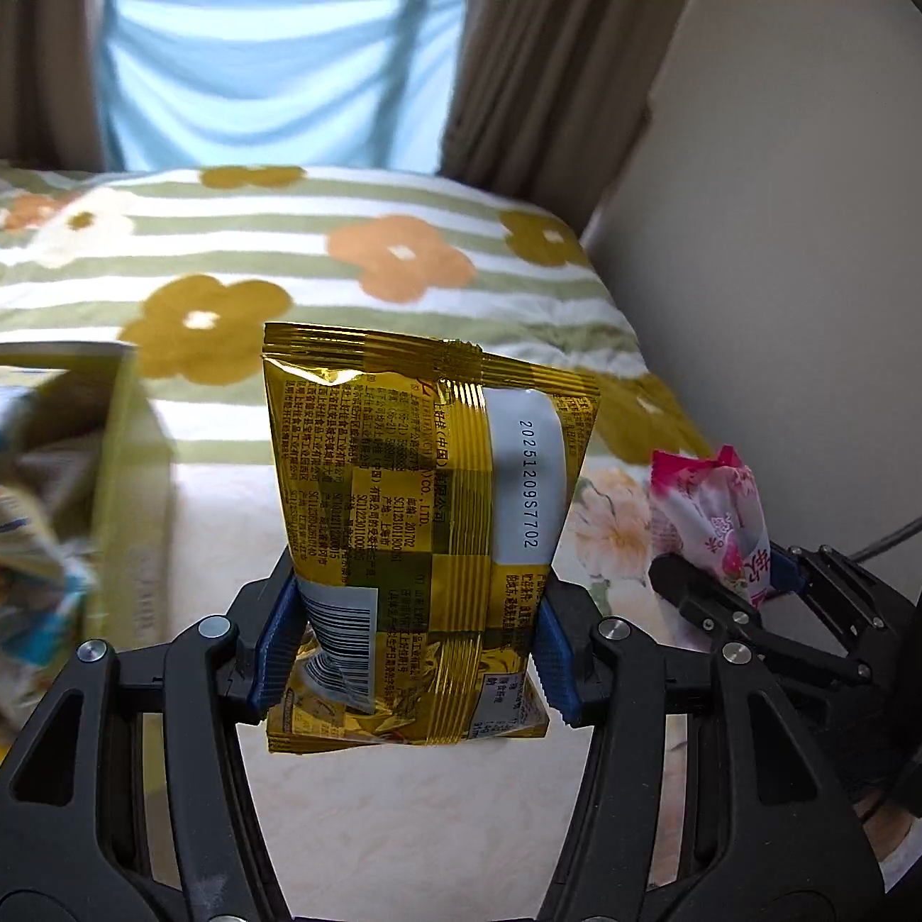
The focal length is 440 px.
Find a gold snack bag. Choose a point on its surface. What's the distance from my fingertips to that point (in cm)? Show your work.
Where the fingertips would meet: at (414, 548), depth ≈ 13.1 cm
Gold snack bag: at (429, 462), depth ≈ 8.7 cm
Forward = object depth - fingertip depth = 8.7 - 13.1 = -4.4 cm
Right of the fingertips ≈ 0.3 cm
Down from the fingertips ≈ -2.9 cm
Total distance = √(forward² + right² + down²) = √((-4.4)² + 0.3² + (-2.9)²) = 5.3 cm
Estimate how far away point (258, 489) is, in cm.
32.9
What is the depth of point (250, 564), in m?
0.30
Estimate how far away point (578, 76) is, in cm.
82.5
